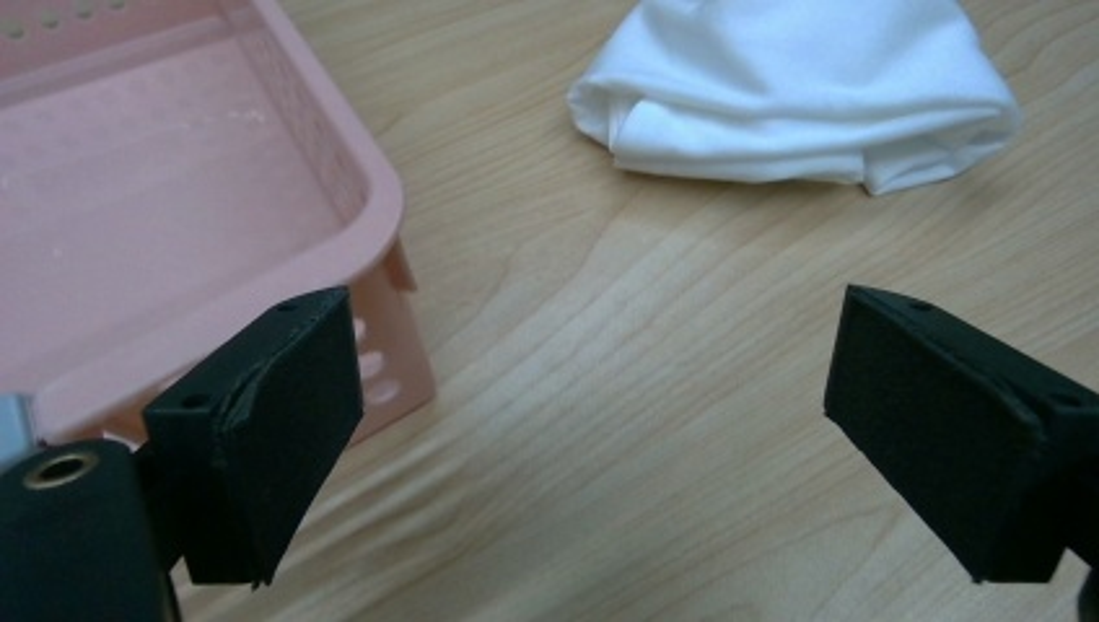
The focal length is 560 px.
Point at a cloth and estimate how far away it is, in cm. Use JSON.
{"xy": [734, 89], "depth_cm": 19.6}
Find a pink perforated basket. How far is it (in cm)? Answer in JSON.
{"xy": [200, 185], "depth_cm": 22.7}
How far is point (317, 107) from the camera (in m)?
0.127
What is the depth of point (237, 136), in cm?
24.3
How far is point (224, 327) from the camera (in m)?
0.087
